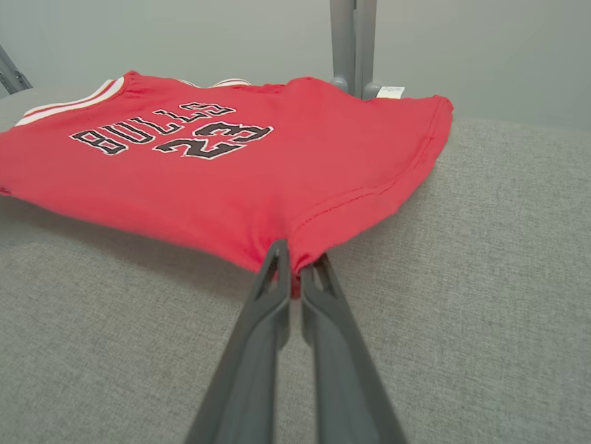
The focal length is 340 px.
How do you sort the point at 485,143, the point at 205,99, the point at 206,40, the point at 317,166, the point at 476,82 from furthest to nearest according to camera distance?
the point at 206,40 > the point at 476,82 > the point at 205,99 > the point at 485,143 > the point at 317,166

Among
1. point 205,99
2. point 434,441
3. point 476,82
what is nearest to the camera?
point 434,441

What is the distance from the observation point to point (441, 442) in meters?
0.151

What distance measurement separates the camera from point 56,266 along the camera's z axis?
241 millimetres

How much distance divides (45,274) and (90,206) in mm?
78

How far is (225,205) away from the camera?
0.205 m

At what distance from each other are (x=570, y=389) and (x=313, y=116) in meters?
0.268

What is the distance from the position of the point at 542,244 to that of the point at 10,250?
38.8 cm

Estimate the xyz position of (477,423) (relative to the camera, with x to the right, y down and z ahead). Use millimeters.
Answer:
(84, 92, 154)

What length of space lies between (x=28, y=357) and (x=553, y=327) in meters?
0.304

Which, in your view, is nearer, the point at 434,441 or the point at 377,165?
the point at 434,441

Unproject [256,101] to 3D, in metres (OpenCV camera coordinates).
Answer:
(-0.044, -0.134, 0.372)

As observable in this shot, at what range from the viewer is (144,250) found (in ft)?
0.779

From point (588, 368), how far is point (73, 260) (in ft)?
1.055

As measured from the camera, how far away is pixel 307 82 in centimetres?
39.0

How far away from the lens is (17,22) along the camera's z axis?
83.0 cm

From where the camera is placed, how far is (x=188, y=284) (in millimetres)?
215

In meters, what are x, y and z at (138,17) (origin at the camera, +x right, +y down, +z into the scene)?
(-0.339, -0.443, 0.698)

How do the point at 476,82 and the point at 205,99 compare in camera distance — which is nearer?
the point at 205,99

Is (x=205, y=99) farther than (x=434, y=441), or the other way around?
(x=205, y=99)

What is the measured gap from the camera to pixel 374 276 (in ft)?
0.674

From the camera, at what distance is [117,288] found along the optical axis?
221mm

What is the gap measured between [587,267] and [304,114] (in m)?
0.248
